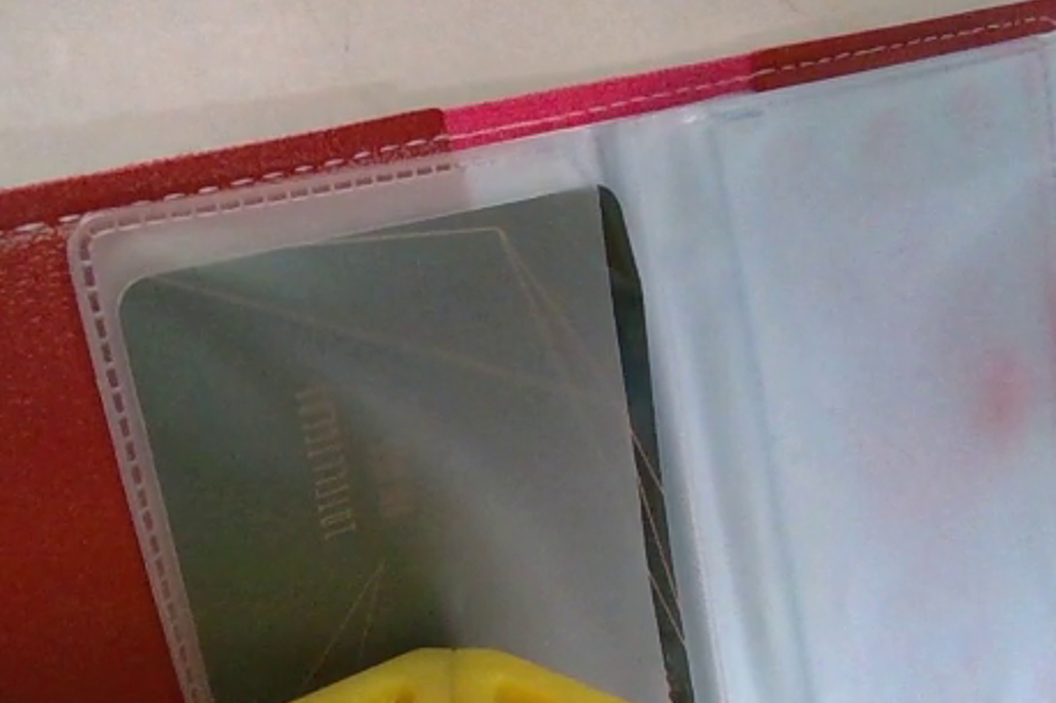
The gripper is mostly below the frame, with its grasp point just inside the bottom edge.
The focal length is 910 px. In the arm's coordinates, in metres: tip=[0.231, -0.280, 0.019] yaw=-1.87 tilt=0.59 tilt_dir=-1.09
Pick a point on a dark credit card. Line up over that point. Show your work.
Dark credit card: at (393, 475)
Going straight down, the gripper lands at: (447, 689)
Gap right in the image ~ -0.006 m
Gap up in the image ~ 0.023 m
Image right, in the arm's axes = (cos(yaw), sin(yaw)) = (cos(-1.87), sin(-1.87)) = (-0.295, -0.956)
Image up, in the arm's axes = (-sin(yaw), cos(yaw)) = (0.956, -0.295)
Move = gap right * image right + gap up * image up = -0.006 * (-0.295, -0.956) + 0.023 * (0.956, -0.295) = (0.024, -0.001) m
New position = tip + move = (0.231, -0.280) + (0.024, -0.001) = (0.255, -0.281) m
Distance to move = sqrt(0.024**2 + (-0.001)**2) = 0.024 m
Lined up to begin with (within 0.02 m)? 0.024 >= 0.02, so no
